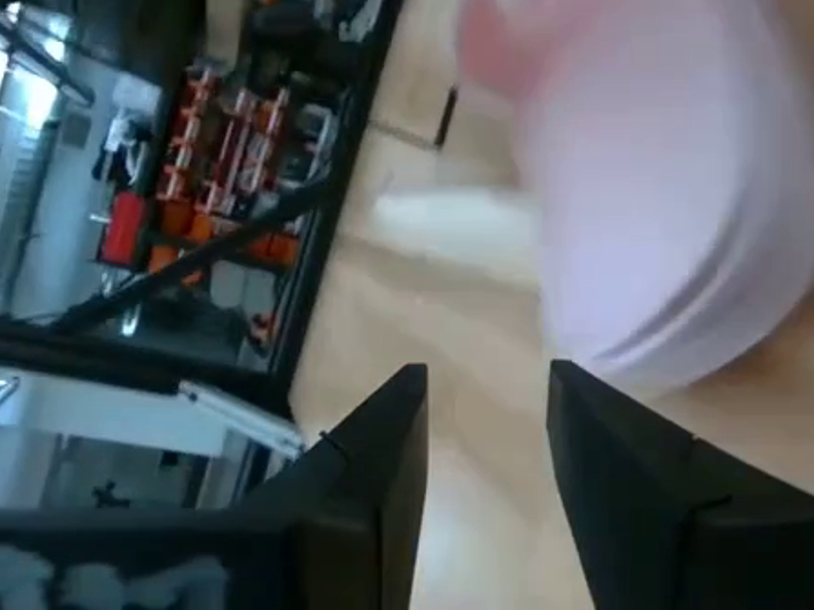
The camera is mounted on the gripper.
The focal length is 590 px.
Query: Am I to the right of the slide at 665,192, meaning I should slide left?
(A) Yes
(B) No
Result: (B)
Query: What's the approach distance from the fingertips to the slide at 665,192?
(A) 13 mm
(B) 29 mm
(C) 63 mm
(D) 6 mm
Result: (B)
